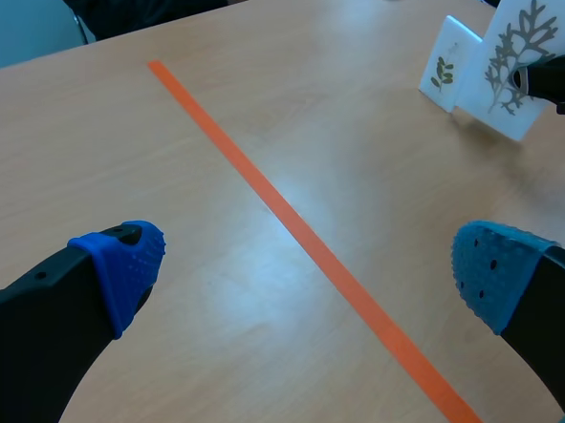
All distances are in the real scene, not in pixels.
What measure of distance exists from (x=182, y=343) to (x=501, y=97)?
412 millimetres

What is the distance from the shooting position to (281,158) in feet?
1.335

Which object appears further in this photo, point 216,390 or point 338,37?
point 338,37

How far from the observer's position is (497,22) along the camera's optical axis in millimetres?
381

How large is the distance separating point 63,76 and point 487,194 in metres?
0.524

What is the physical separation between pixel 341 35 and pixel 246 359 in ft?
1.518

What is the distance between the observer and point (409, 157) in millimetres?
415

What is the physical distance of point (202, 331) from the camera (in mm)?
299

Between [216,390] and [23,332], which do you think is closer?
[23,332]

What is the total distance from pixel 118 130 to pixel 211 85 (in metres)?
0.127

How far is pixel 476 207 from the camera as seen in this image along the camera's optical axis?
37.9cm

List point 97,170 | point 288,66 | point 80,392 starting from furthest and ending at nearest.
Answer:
1. point 288,66
2. point 97,170
3. point 80,392

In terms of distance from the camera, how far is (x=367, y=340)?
11.79 inches

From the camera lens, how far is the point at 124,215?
360 mm

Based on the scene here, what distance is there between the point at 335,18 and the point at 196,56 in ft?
0.731

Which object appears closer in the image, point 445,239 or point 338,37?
point 445,239

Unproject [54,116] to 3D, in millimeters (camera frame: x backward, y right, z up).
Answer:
(-436, -268, 112)

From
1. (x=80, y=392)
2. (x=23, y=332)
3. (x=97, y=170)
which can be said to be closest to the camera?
(x=23, y=332)

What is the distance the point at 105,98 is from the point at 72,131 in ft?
0.200

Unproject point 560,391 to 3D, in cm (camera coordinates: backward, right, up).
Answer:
(-8.0, 6.0, -3.9)

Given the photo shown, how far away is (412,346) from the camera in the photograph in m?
0.298

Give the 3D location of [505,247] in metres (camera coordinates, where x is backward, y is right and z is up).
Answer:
(-0.088, 0.052, -0.009)

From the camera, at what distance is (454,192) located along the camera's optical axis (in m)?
0.388
